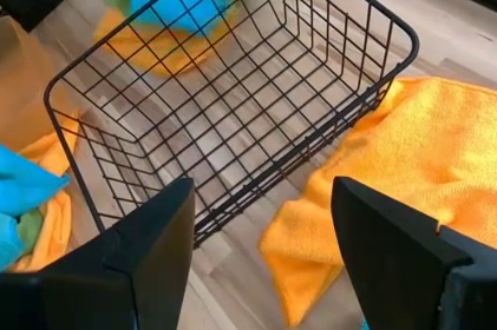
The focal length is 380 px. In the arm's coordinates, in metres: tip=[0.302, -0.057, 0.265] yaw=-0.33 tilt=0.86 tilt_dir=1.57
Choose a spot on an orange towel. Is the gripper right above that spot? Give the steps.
Orange towel: pixel (468, 150)
Spot straight below the gripper: (350, 272)
Gap right in the picture ~ 0.113 m
Gap up in the picture ~ 0.097 m
Picture right, in the arm's axes = (cos(yaw), sin(yaw)) = (cos(-0.33), sin(-0.33)) = (0.946, -0.324)
Picture up, in the arm's axes = (-sin(yaw), cos(yaw)) = (0.324, 0.946)
Move = gap right * picture right + gap up * picture up = 0.113 * (0.946, -0.324) + 0.097 * (0.324, 0.946) = (0.138, 0.055) m
Target = tip + move = (0.302, -0.057) + (0.138, 0.055) = (0.440, -0.002) m
Length of the move = sqrt(0.138**2 + 0.055**2) = 0.149 m
Lined up (within 0.02 m)? 0.149 >= 0.02, so no
